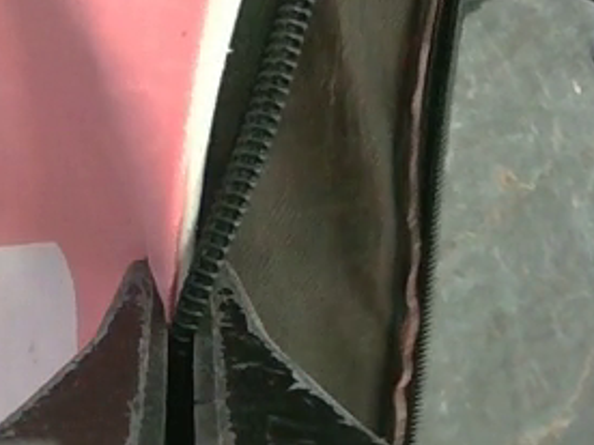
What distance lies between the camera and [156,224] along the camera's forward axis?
5.61 inches

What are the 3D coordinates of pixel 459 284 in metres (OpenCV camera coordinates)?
(0.087, 0.034, 0.526)

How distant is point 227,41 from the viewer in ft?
0.44

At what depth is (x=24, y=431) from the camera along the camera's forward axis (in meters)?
0.08

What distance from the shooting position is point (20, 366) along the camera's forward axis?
6.82 inches

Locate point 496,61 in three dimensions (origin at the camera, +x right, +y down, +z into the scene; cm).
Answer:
(12.2, -10.1, 58.9)

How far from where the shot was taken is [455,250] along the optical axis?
1.734ft

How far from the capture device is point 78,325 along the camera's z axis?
16.2 centimetres

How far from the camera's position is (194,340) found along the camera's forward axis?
109 millimetres

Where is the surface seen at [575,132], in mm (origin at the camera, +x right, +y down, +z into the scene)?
(185, -62, 644)

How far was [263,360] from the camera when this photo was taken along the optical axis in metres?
0.10

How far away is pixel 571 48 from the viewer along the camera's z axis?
66.0cm

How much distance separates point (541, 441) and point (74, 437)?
0.51m
